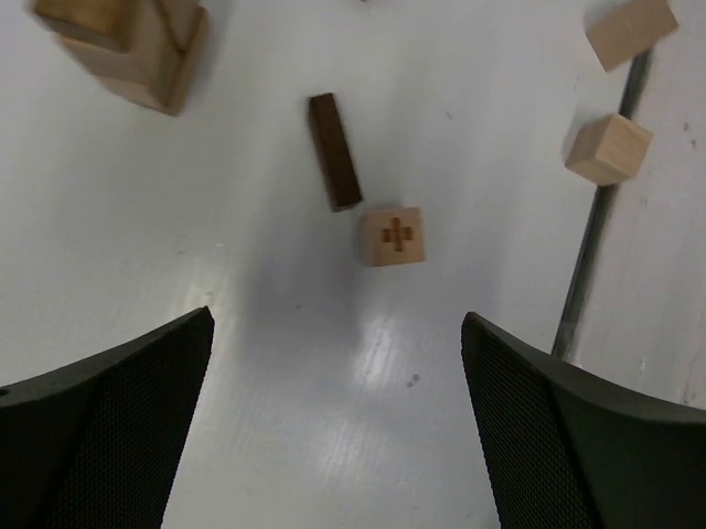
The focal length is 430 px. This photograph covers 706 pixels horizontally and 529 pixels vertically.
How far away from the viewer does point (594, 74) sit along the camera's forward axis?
0.917 feet

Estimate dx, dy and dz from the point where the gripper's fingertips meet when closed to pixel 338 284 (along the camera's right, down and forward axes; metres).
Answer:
(-0.002, -0.007, 0.107)

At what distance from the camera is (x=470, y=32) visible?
268 millimetres

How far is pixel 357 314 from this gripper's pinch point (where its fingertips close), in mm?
110

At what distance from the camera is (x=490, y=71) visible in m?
0.269

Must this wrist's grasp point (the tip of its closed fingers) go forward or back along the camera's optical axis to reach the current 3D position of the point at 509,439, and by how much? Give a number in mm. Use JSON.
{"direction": "back", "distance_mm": 48}

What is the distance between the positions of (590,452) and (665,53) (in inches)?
12.72

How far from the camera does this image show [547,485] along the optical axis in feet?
0.266

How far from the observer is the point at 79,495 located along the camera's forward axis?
0.260 feet

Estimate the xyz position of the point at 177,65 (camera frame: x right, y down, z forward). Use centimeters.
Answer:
(-9.1, -10.6, 22.4)

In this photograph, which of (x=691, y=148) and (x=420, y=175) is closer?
(x=420, y=175)

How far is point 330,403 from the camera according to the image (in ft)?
0.841

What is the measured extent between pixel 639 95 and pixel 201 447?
35.4 centimetres

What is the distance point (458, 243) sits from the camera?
26.7 cm

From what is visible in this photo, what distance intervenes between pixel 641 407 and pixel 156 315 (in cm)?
23.4

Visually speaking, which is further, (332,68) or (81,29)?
(332,68)

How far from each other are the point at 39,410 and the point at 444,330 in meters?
0.225

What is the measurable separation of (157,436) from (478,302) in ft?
0.677

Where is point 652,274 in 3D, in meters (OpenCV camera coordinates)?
(0.198, 0.005, 0.281)

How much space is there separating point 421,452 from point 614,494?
217 millimetres

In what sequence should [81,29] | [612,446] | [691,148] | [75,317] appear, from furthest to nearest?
[691,148]
[75,317]
[81,29]
[612,446]

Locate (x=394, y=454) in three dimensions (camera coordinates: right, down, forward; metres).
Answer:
(0.026, 0.114, 0.262)

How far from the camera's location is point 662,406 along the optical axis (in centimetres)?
7.3

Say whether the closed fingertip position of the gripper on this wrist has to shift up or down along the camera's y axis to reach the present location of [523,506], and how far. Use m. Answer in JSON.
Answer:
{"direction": "down", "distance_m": 0.035}

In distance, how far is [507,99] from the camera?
0.271 metres

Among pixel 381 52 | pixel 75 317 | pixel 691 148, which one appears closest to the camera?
pixel 75 317
